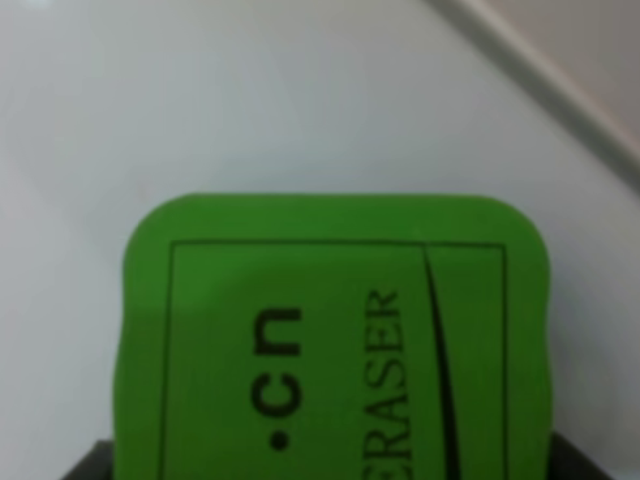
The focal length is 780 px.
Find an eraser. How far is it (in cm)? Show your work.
Position in the image: (333, 399)
Edge pixels: (115, 394), (550, 394)
Size in the image = 550 − 115 = 435 px
True size ≈ 5.1 cm
Depth = focal length × true size ÷ size in the image = 780 × 5.1 ÷ 435 = 9.1 cm
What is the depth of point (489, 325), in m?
0.092
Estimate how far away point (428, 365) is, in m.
0.092
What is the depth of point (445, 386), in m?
0.092
